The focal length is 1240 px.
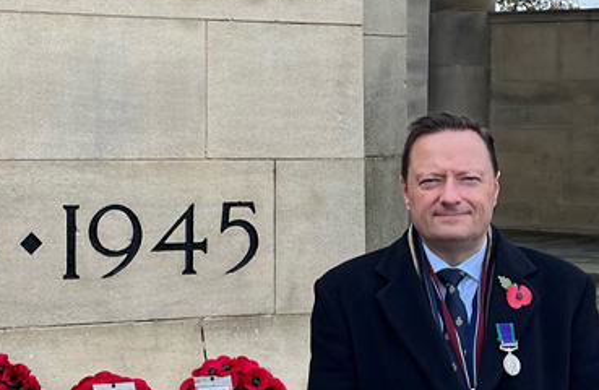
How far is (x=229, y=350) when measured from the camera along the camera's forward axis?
224 inches

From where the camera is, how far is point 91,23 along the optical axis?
211 inches

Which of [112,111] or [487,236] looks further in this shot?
[112,111]

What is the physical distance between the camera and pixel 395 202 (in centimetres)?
726

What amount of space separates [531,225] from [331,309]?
15.8 m

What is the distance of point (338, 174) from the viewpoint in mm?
5909

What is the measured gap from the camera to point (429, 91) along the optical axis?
63.0 feet

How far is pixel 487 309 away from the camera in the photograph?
3058 mm

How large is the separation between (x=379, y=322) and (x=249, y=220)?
2.69 metres

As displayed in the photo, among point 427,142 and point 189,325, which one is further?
point 189,325

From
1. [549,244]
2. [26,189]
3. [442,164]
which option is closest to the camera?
[442,164]

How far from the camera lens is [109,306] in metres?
5.46

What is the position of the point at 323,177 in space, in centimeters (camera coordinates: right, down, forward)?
(11, -8, 588)

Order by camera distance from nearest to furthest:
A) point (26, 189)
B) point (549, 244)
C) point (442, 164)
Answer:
1. point (442, 164)
2. point (26, 189)
3. point (549, 244)

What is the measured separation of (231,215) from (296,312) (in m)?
0.58

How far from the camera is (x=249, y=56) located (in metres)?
5.68

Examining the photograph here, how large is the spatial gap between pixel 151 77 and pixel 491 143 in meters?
2.67

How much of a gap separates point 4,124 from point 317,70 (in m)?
1.51

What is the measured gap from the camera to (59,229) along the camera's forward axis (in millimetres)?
5352

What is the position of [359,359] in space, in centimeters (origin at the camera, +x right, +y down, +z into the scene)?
(15, 40, 308)

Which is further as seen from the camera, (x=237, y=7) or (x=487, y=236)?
(x=237, y=7)

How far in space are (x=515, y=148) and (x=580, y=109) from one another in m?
1.16

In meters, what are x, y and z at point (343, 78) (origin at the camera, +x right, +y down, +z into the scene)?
(0.21, -0.55, 5.90)
